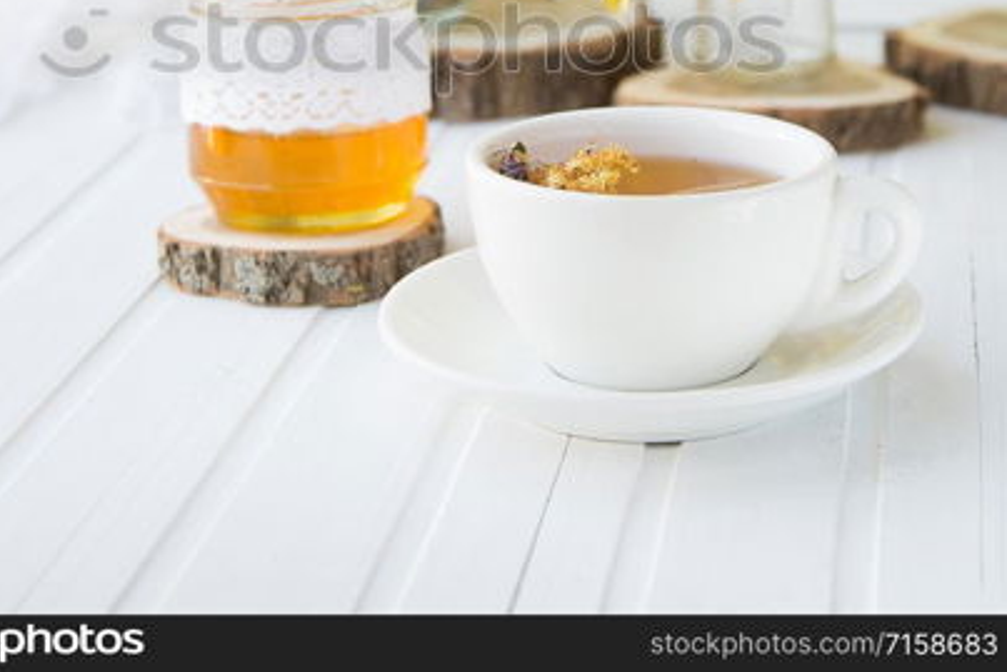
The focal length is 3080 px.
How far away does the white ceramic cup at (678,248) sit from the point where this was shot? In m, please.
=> I'd estimate 0.817 m.
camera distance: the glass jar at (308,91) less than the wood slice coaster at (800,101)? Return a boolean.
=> True
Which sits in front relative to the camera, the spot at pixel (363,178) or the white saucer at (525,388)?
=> The white saucer at (525,388) is the nearer one.
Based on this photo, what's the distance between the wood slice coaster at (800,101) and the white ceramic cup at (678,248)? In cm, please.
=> Around 34.9 cm, point to point.
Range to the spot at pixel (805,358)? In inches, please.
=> About 33.7 in from the camera.
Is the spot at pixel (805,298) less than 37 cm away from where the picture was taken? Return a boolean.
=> False
